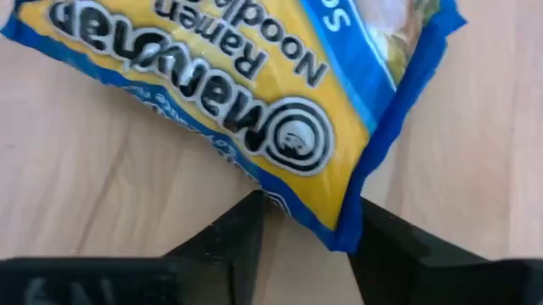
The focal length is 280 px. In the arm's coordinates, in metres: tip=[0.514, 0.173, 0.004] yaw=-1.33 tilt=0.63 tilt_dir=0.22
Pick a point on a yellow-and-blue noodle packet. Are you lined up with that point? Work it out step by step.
Yellow-and-blue noodle packet: at (291, 76)
Going straight down, the gripper lands at: (299, 200)
Gap right in the image ≈ -0.007 m
Gap up in the image ≈ 0.030 m
Image right, in the arm's axes = (cos(yaw), sin(yaw)) = (cos(-1.33), sin(-1.33)) = (0.238, -0.971)
Image up, in the arm's axes = (-sin(yaw), cos(yaw)) = (0.971, 0.238)
Move = gap right × image right + gap up × image up = -0.007 × (0.238, -0.971) + 0.030 × (0.971, 0.238) = (0.027, 0.014) m
Goal = tip + move = (0.514, 0.173) + (0.027, 0.014) = (0.541, 0.187) m
Length of the move = √(0.027² + 0.014²) = 0.030 m
Lined up (within 0.02 m)? 0.030 ≥ 0.02, so no
